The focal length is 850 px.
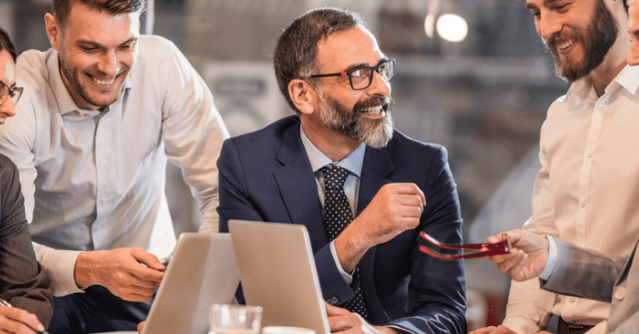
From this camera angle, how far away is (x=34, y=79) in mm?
2583

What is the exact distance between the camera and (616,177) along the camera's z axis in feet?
6.83

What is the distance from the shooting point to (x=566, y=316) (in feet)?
7.00

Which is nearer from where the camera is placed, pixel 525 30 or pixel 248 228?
pixel 248 228

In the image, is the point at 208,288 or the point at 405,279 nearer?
the point at 208,288

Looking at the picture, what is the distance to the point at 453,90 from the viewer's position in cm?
544

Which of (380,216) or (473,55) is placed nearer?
(380,216)

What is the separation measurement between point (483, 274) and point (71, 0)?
336 centimetres

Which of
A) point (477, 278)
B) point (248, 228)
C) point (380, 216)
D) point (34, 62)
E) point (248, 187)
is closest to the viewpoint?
point (248, 228)

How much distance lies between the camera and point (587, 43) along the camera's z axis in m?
2.21

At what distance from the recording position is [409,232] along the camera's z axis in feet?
7.26

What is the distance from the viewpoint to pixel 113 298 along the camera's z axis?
2537 millimetres

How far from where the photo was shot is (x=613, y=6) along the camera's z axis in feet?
7.36

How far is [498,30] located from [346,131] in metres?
3.34

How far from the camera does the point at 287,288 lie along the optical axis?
1548mm

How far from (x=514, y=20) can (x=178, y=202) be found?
2469 millimetres

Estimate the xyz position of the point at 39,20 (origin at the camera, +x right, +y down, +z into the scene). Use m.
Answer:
(-1.84, -0.96, 5.55)

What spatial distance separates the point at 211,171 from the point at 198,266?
1165 mm

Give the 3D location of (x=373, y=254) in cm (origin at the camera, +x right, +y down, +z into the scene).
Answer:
(14, 22, 217)

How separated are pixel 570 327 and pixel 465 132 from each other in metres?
3.36

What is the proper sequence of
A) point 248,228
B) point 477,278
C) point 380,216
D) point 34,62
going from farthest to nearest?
point 477,278
point 34,62
point 380,216
point 248,228

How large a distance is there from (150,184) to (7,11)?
3.25m

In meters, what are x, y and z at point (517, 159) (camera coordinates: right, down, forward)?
(1.22, -0.05, 5.26)
